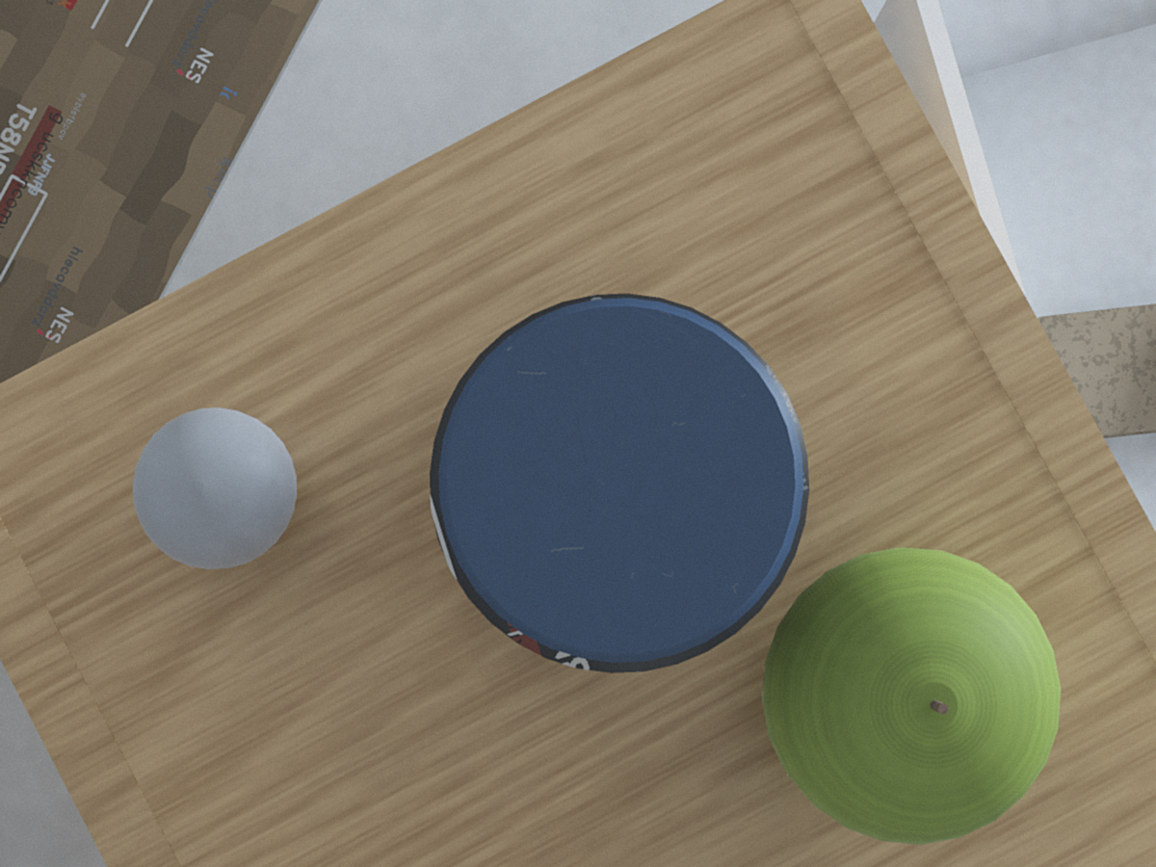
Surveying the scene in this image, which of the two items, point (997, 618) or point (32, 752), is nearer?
point (997, 618)

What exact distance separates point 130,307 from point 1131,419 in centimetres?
108.7

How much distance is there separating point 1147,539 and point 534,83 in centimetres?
50.1

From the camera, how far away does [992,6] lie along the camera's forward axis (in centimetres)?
80.6

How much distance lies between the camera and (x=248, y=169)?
947 millimetres

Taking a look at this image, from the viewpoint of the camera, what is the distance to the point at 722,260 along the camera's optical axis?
1.749 ft

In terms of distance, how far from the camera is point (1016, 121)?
0.945 metres

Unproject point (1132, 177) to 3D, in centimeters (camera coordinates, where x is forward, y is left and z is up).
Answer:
(94.3, -27.3, 12.6)

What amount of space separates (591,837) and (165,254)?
51.44 inches

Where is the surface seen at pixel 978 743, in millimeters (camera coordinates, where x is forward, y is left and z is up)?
(458, -96, -74)

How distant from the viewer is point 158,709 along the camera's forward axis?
0.526 metres

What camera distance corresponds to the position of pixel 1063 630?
0.527 m

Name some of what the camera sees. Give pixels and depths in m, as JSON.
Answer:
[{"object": "ball", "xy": [214, 488], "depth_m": 0.487}]

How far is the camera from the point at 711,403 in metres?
0.415

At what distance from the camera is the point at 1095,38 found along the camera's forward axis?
0.940 meters

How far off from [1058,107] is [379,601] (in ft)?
1.805

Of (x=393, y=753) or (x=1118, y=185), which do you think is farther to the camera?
(x=1118, y=185)

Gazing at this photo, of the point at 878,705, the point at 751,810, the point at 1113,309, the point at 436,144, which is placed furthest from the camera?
the point at 436,144
